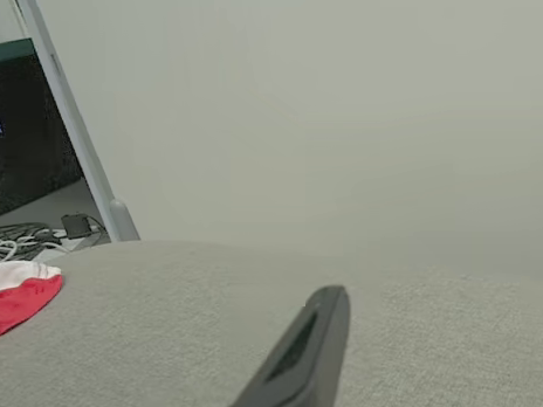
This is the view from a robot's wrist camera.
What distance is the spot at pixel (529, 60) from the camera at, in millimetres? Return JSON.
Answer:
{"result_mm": 583}
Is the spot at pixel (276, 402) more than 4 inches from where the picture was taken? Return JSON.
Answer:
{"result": false}
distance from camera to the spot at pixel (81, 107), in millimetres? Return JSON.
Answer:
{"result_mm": 1148}
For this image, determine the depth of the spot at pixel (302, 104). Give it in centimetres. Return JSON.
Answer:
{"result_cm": 82.2}
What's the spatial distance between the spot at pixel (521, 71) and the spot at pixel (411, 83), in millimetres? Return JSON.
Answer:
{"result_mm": 142}
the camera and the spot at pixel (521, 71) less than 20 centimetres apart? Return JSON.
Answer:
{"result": false}
